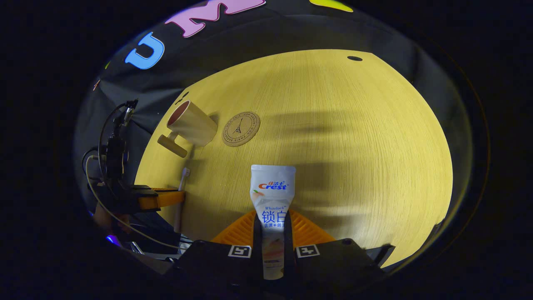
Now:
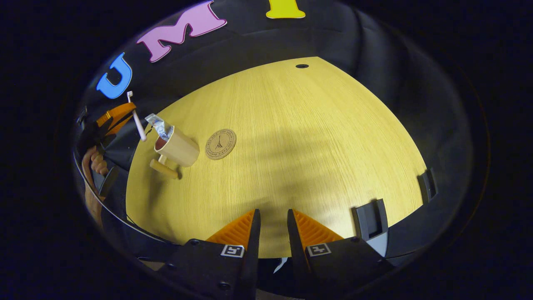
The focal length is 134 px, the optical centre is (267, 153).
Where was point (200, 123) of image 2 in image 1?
[227, 101]
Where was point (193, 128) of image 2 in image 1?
[218, 105]
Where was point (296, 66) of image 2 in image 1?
[348, 57]
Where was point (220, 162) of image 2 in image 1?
[234, 150]
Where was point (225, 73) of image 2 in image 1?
[266, 53]
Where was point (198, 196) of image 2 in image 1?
[201, 183]
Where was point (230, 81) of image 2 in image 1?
[271, 60]
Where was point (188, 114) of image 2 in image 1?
[218, 90]
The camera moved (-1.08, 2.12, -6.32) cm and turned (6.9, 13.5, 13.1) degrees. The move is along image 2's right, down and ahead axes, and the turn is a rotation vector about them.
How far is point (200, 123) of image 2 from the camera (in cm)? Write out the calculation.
Same point in image 1: (227, 101)
Lens distortion: too large to triangulate
Depth ~ 40.8 cm
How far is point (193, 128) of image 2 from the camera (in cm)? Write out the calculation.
Same point in image 1: (218, 105)
Lens distortion: too large to triangulate
Depth ~ 40.5 cm
